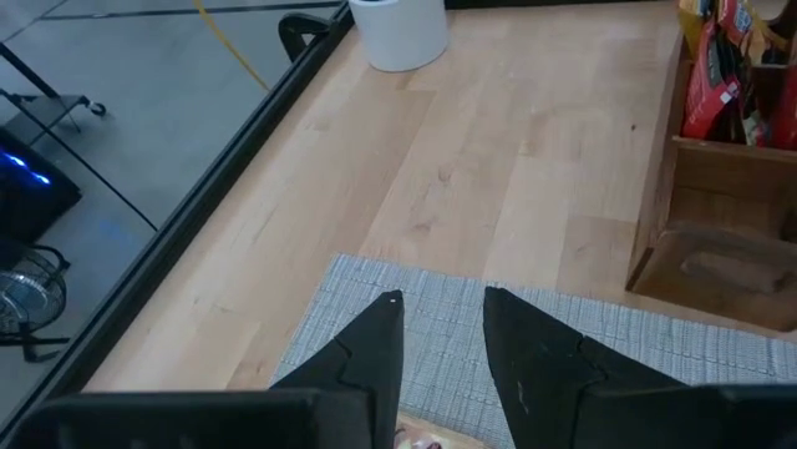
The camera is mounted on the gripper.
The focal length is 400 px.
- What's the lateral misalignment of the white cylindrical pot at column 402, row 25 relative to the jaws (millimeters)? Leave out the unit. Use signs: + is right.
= -10
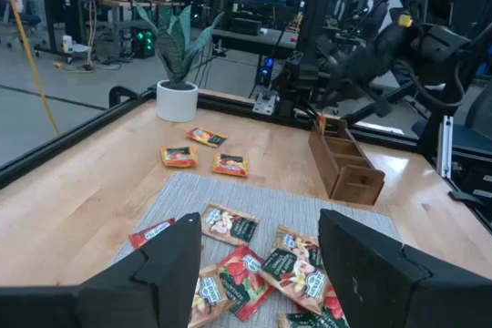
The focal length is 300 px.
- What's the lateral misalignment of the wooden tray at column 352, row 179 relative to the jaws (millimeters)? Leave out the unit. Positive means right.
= 179
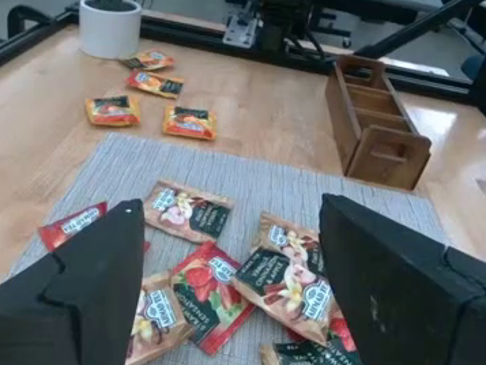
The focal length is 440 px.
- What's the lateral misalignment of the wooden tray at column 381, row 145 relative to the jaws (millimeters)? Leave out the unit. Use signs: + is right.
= 190
